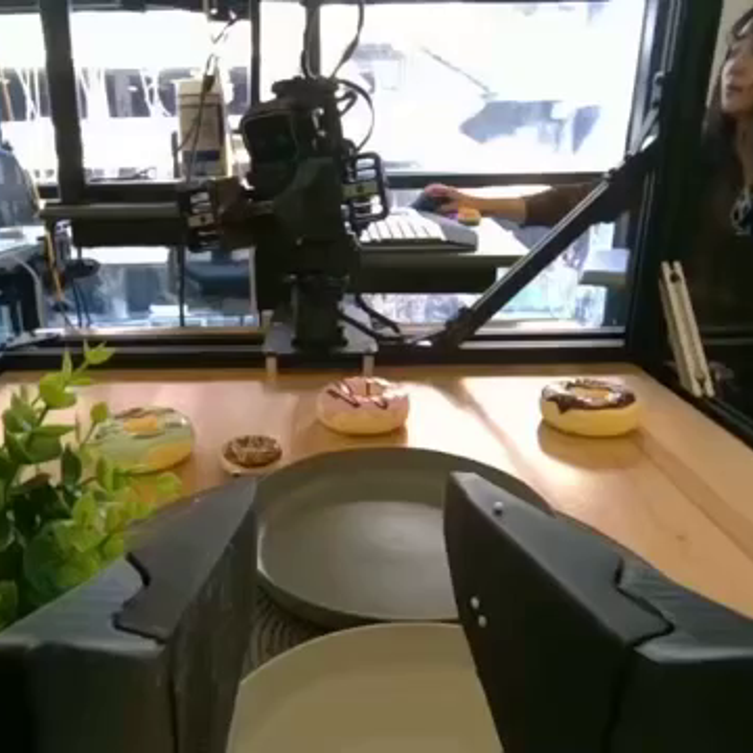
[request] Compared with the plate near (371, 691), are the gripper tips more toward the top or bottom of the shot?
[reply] Top
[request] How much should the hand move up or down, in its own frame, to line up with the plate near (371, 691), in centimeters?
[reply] down 18.2
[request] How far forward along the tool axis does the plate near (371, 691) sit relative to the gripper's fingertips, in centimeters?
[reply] 14.4
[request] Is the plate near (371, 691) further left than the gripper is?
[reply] No
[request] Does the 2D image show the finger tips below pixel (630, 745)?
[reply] No
